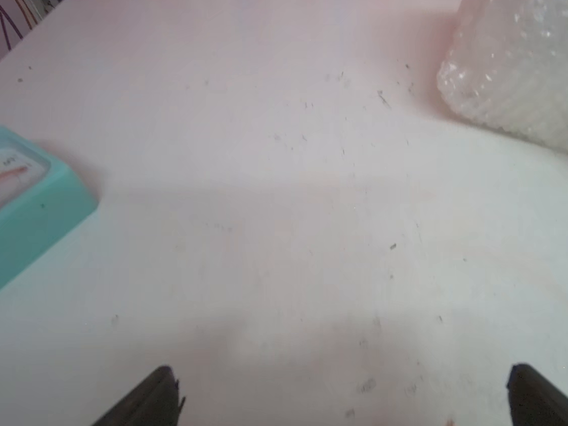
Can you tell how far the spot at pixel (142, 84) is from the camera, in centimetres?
About 28.0 cm
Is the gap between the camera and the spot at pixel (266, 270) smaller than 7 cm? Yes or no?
No
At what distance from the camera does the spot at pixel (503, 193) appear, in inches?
About 7.2 in
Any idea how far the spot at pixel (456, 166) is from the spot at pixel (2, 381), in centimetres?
About 24.0 cm
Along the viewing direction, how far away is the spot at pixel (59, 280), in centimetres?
About 18.4 cm
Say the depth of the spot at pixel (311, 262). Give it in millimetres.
About 172 mm
